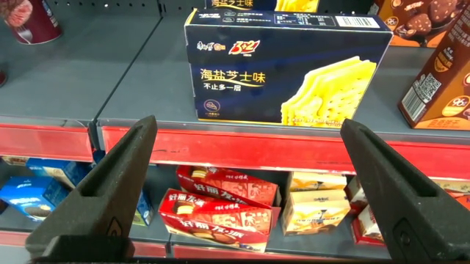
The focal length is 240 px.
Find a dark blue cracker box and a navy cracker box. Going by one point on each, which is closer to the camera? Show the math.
Dark blue cracker box: at (34, 194), depth: about 49.2 cm
Navy cracker box: at (284, 64), depth: about 19.6 cm
Depths: 19.6 < 49.2
Closer to the camera: navy cracker box
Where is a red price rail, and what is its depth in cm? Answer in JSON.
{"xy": [232, 145], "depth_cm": 24.7}
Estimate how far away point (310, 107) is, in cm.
22.5
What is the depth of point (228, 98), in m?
0.226
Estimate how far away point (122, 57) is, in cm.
33.9
